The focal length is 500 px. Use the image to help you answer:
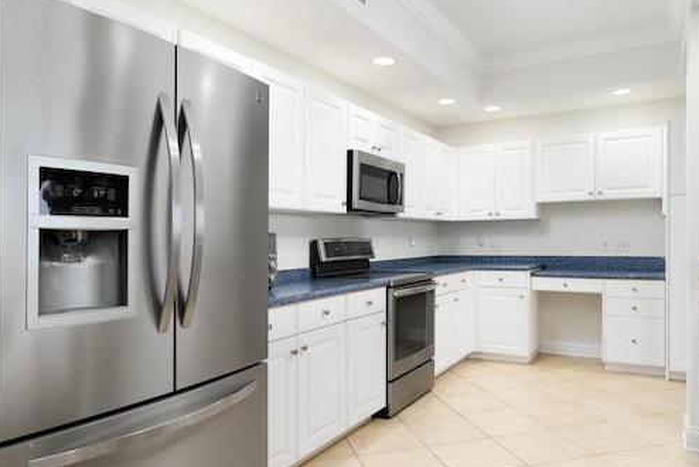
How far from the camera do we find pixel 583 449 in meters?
2.62

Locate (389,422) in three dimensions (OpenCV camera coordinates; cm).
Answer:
(25, 118, 308)

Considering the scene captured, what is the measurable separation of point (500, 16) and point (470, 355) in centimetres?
294

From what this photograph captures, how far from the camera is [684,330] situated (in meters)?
3.65

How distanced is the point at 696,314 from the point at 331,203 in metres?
2.14

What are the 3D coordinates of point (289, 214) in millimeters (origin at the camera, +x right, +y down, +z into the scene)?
(-389, -123, 3320)

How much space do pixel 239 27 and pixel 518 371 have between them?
11.1 ft

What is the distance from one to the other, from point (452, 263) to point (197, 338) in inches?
155

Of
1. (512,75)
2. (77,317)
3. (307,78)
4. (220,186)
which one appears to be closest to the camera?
(77,317)

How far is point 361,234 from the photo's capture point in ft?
13.5

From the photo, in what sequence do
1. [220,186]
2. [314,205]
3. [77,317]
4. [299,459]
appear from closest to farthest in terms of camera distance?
1. [77,317]
2. [220,186]
3. [299,459]
4. [314,205]

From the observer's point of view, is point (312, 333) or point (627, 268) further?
point (627, 268)

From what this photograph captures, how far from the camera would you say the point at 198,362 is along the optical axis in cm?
158

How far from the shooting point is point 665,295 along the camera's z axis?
3.81 m

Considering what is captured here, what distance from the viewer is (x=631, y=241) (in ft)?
14.8

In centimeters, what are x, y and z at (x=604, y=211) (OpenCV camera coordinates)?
(242, -21, 463)

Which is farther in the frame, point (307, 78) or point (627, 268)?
point (627, 268)

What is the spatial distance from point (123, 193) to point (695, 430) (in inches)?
116

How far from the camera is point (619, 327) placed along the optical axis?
403 centimetres

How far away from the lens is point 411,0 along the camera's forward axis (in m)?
3.31

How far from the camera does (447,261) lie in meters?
5.36

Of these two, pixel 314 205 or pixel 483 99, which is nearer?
pixel 314 205

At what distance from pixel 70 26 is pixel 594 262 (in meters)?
4.60
